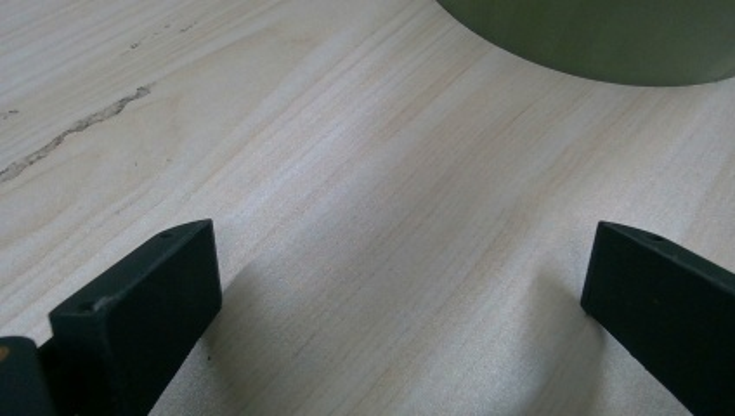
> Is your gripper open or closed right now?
open
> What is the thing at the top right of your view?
a green object with a curved edge
> does the surface at <217, 113> sit closer to the lens than the surface at <475, 333> does
No.
> Estimate depth: the surface at <234, 378>. Use a full sentence.
The distance from the camera to the surface at <234, 378> is 89 millimeters.
> How far would I have to move to get from the table at <382, 215> to the surface at <475, 333> in a straight line? Use a full sentence.
A straight line from the table at <382, 215> to the surface at <475, 333> would be 40 millimeters long.
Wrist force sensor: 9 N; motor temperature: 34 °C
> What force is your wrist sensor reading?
9 N
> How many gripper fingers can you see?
two
> Find the depth of the surface at <283, 82>. Use a full sentence.
Looking through the camera, the surface at <283, 82> is about 131 millimeters away.
